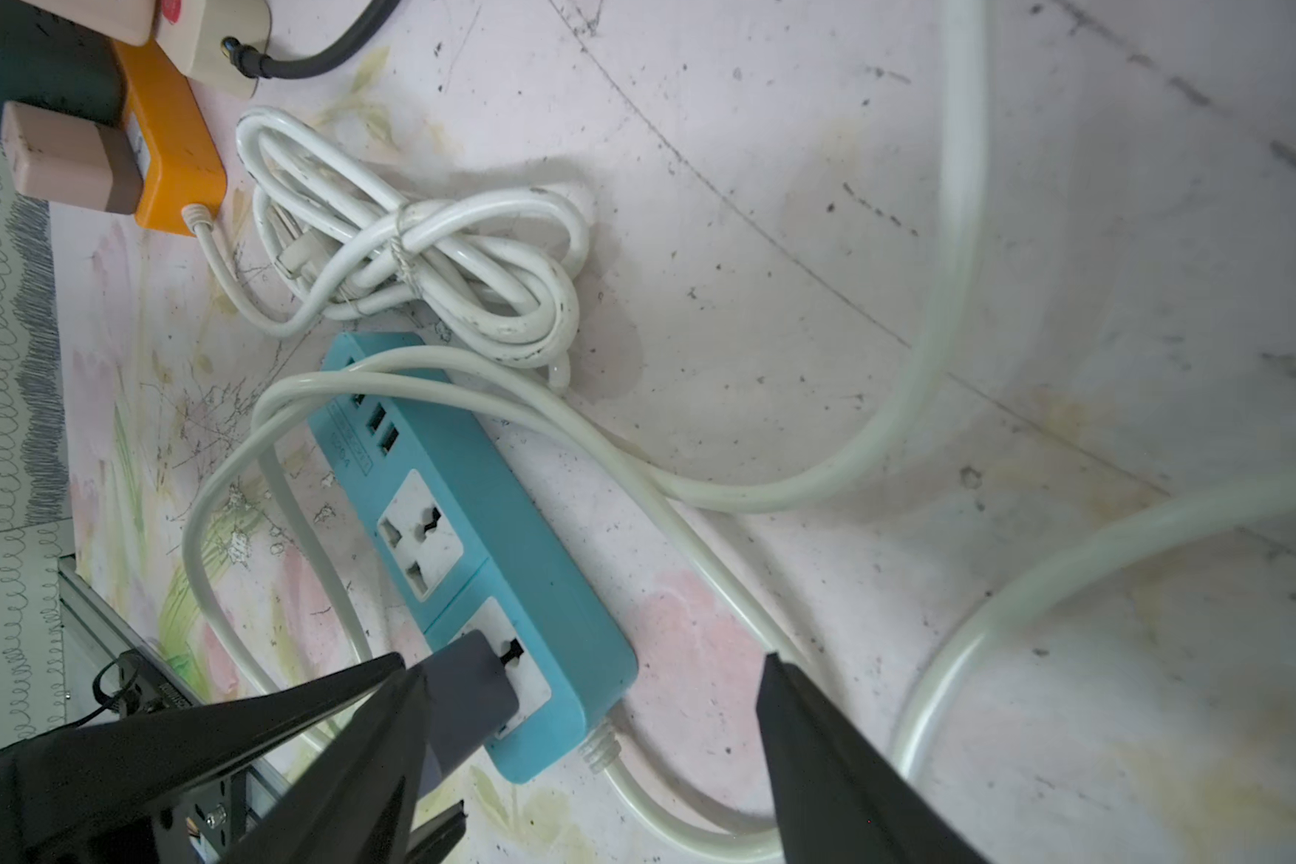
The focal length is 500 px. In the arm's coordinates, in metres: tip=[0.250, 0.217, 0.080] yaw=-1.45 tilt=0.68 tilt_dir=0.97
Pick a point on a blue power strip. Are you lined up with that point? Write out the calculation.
Blue power strip: pixel (449, 517)
Spot straight below the gripper: (704, 579)
Gap right in the picture ≈ -0.077 m
Gap up in the picture ≈ 0.014 m
Picture right, in the arm's axes = (cos(yaw), sin(yaw)) = (cos(-1.45), sin(-1.45)) = (0.121, -0.993)
Picture up, in the arm's axes = (-sin(yaw), cos(yaw)) = (0.993, 0.121)
Move = gap right · picture right + gap up · picture up = -0.077 · (0.121, -0.993) + 0.014 · (0.993, 0.121) = (0.005, 0.078) m
New position = tip + move = (0.250, 0.217) + (0.005, 0.078) = (0.255, 0.295) m
Length of the move = √(0.005² + 0.078²) = 0.078 m
Lined up (within 0.02 m)? 0.078 ≥ 0.02, so no
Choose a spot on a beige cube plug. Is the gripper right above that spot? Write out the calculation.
Beige cube plug: pixel (70, 157)
Spot straight below the gripper: (704, 579)
Gap right in the picture ≈ -0.311 m
Gap up in the picture ≈ 0.164 m
Picture right, in the arm's axes = (cos(yaw), sin(yaw)) = (cos(-1.45), sin(-1.45)) = (0.121, -0.993)
Picture up, in the arm's axes = (-sin(yaw), cos(yaw)) = (0.993, 0.121)
Move = gap right · picture right + gap up · picture up = -0.311 · (0.121, -0.993) + 0.164 · (0.993, 0.121) = (0.125, 0.329) m
New position = tip + move = (0.250, 0.217) + (0.125, 0.329) = (0.375, 0.546) m
Length of the move = √(0.125² + 0.329²) = 0.352 m
Lined up (within 0.02 m)? 0.352 ≥ 0.02, so no
